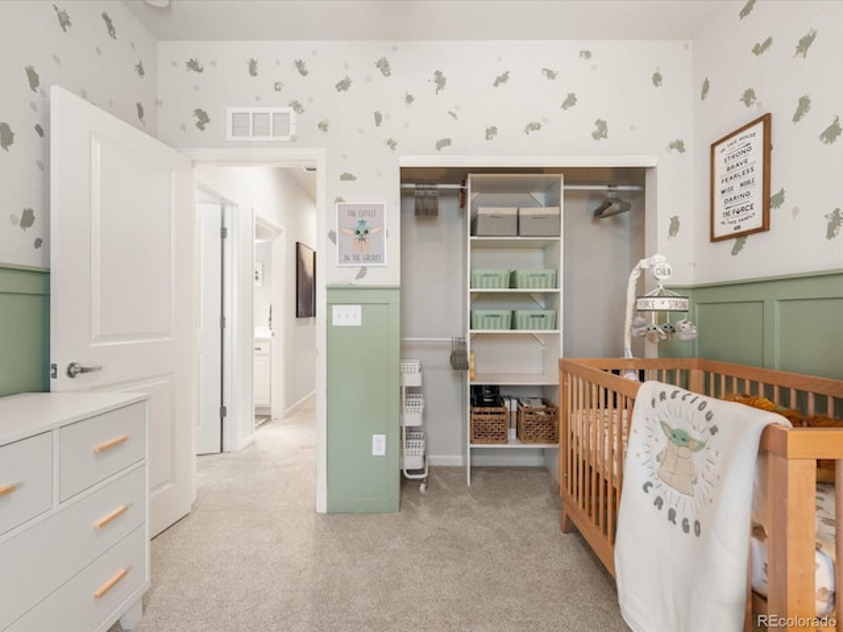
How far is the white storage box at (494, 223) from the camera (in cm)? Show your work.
Edges: (472, 222), (517, 222)
Actual span ≈ 27.5 cm
Apparent span = 517 − 472 = 45 px
Focal length ≈ 400 px
Depth = focal length × actual span ÷ apparent span = 400 × 27.5 ÷ 45 = 244.4 cm
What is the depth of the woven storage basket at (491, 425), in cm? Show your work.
Edges: (469, 425), (508, 425)
Actual span ≈ 24.5 cm
Apparent span = 508 − 469 = 39 px
Depth = focal length × actual span ÷ apparent span = 400 × 24.5 ÷ 39 = 251.3 cm
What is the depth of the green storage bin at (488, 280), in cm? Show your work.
Edges: (470, 279), (510, 279)
Actual span ≈ 24.4 cm
Apparent span = 510 − 470 = 40 px
Depth = focal length × actual span ÷ apparent span = 400 × 24.4 ÷ 40 = 244.0 cm
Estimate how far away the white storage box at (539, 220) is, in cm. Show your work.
Edges: (518, 221), (560, 221)
Actual span ≈ 25.7 cm
Apparent span = 560 − 518 = 42 px
Depth = focal length × actual span ÷ apparent span = 400 × 25.7 ÷ 42 = 244.8 cm
